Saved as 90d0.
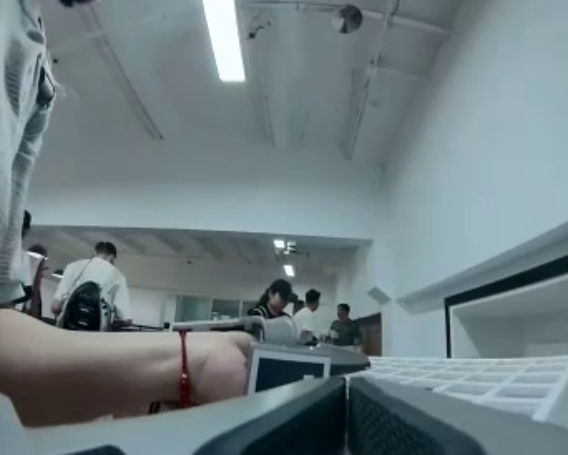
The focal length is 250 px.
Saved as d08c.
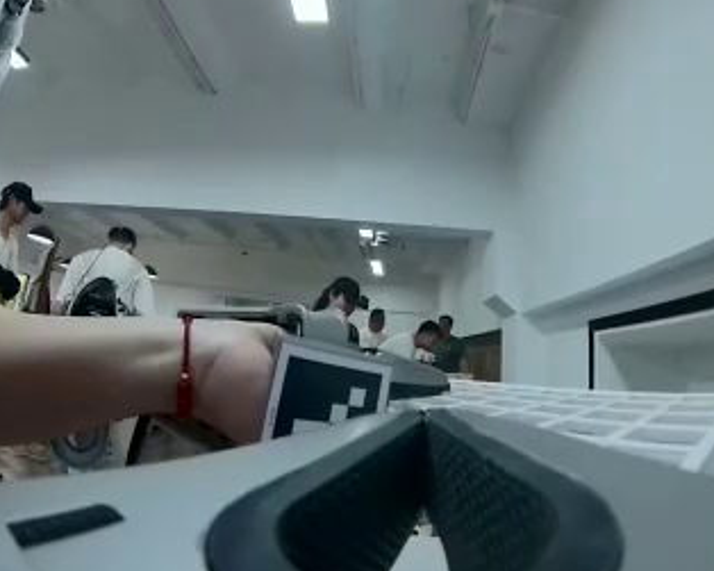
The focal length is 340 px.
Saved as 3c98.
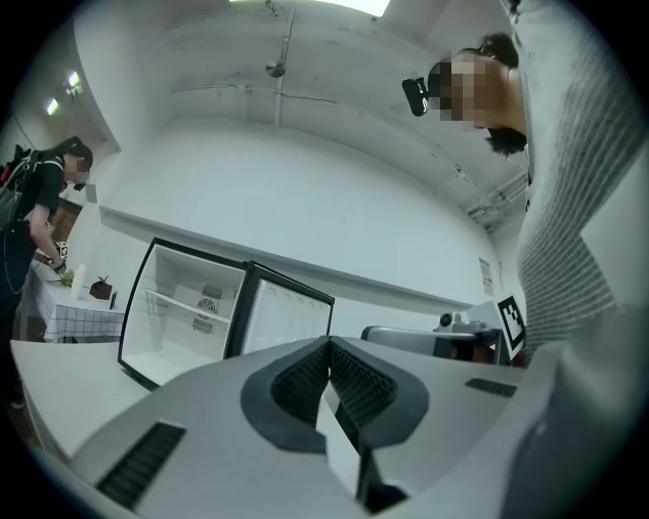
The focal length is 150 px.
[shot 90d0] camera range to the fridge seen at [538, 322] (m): 0.34
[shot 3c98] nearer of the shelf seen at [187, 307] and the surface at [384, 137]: shelf seen at [187, 307]
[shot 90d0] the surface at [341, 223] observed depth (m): 2.52
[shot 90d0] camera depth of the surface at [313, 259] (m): 4.40
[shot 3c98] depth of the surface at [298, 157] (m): 1.38
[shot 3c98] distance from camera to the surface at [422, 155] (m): 1.51
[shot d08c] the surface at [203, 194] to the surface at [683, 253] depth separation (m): 1.98
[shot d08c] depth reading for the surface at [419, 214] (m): 2.51
